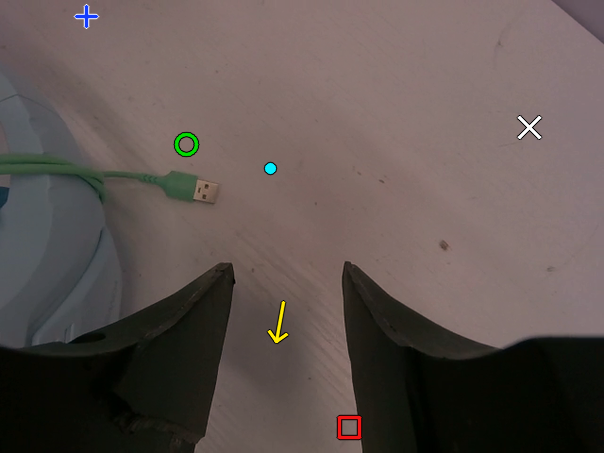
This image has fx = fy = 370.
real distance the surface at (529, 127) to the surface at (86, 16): 0.305 m
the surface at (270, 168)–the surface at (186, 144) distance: 0.053 m
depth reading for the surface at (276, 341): 0.205 m
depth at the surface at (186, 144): 0.223 m
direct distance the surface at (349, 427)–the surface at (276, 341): 0.061 m
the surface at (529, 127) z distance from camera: 0.258 m
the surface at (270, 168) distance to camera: 0.226 m
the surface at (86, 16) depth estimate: 0.231 m
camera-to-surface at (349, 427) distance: 0.201 m
